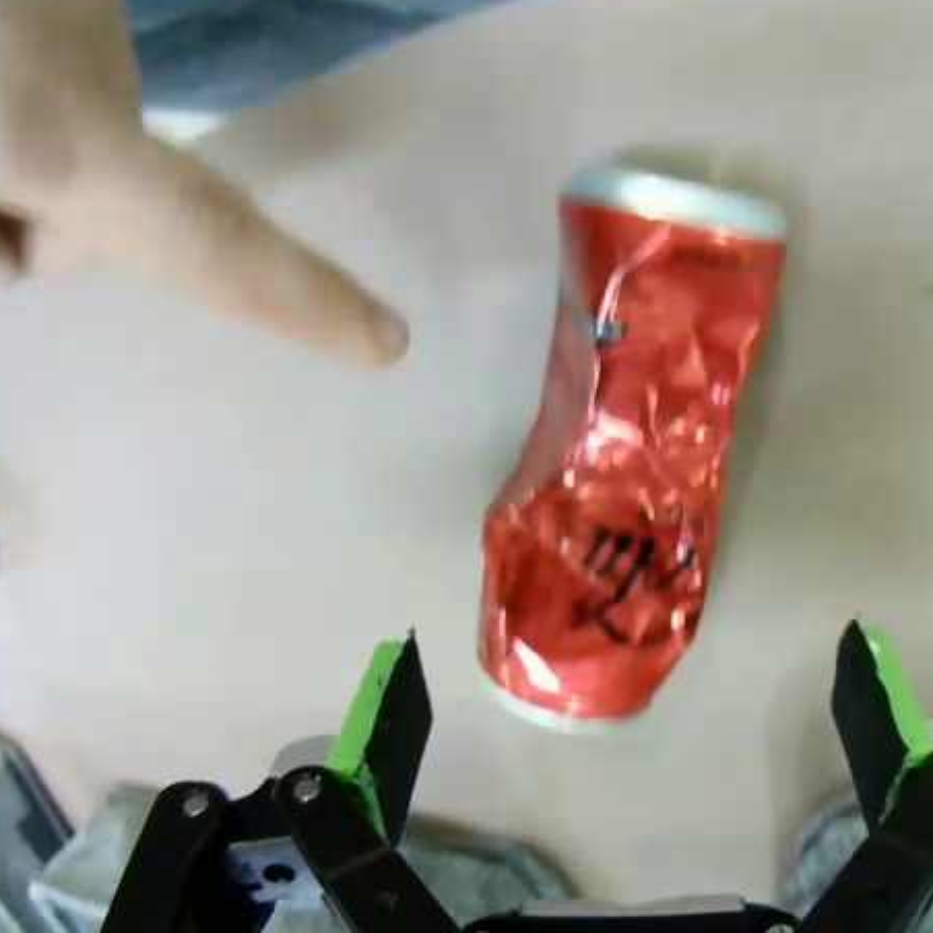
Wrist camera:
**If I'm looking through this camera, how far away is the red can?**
Its depth is about 15.6cm.

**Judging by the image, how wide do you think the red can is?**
It measures about 4.3cm.

